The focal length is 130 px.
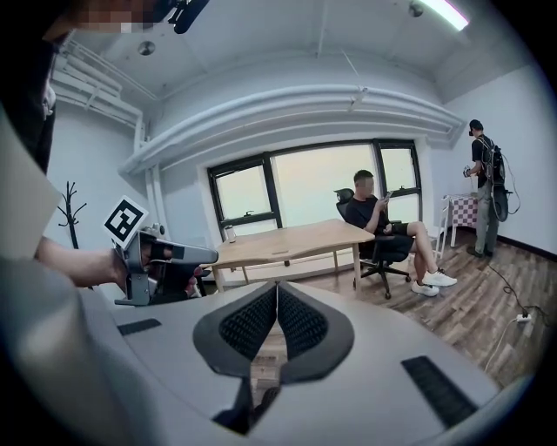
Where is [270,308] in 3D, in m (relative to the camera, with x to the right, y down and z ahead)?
(-0.008, 0.071, 0.092)

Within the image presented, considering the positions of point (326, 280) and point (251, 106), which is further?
point (326, 280)

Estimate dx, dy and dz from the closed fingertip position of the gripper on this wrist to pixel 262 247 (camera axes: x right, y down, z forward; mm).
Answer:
(-138, 184, 968)

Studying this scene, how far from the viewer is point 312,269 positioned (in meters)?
1.712

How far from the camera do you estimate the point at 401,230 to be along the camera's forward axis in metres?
0.991

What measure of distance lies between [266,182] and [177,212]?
135.4 cm

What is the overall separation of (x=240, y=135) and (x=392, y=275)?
247.9 cm

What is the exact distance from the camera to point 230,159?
1.683m

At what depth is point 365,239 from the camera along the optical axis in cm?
81.0

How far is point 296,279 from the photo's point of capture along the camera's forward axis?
1.681m

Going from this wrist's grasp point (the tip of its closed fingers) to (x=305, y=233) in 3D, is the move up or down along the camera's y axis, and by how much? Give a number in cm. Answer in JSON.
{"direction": "down", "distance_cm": 7.9}

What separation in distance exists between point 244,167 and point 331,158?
1245mm

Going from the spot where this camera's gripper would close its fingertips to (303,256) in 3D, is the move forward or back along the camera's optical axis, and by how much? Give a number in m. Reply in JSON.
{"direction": "forward", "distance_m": 0.799}

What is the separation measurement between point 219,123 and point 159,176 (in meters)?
1.289

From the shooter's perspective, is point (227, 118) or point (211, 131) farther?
point (211, 131)

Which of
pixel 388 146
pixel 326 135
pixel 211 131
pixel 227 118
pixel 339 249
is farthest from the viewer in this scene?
pixel 388 146

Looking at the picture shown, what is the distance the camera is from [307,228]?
138.2cm

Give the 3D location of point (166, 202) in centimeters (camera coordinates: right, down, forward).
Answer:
(-166.5, -24.7, 157.9)

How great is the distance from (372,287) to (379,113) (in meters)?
2.150

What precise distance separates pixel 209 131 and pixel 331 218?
1.902 meters

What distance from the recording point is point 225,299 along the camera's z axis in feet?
0.222

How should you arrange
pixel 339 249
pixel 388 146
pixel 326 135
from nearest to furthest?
pixel 339 249 < pixel 326 135 < pixel 388 146

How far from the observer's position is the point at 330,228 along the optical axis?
121.1 centimetres

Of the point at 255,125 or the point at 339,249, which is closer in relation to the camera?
the point at 339,249

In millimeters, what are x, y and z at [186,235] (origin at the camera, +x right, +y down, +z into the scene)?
(-1324, 232, 1637)

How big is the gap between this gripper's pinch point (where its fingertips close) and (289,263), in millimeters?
1959

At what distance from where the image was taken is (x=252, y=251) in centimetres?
103.2
